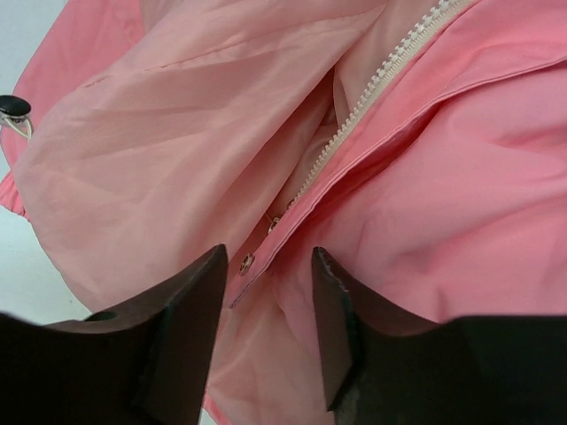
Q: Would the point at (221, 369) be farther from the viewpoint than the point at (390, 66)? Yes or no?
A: yes
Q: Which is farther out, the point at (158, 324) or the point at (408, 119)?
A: point at (408, 119)
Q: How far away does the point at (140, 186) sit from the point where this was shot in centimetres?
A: 15.1
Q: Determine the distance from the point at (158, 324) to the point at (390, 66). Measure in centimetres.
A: 12.6
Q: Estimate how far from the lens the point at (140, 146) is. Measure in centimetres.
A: 14.9
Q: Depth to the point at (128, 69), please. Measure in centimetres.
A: 13.6
